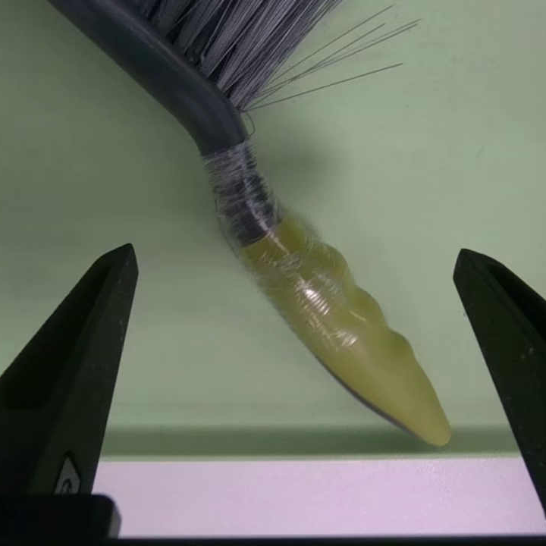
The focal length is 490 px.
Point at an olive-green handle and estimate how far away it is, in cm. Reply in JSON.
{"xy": [329, 309], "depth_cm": 16.1}
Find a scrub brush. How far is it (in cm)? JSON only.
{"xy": [201, 50], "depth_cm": 13.2}
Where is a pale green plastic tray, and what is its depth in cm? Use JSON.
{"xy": [528, 149], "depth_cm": 18.3}
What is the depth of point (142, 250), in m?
0.18
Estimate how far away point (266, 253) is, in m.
0.15
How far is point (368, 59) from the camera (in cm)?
16.9
